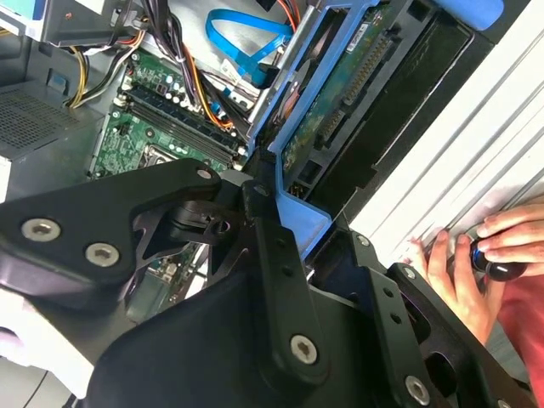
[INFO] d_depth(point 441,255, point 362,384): 36.8 cm
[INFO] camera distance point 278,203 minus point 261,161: -2.3 cm
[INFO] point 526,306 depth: 57.4 cm
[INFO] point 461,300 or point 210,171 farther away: point 461,300
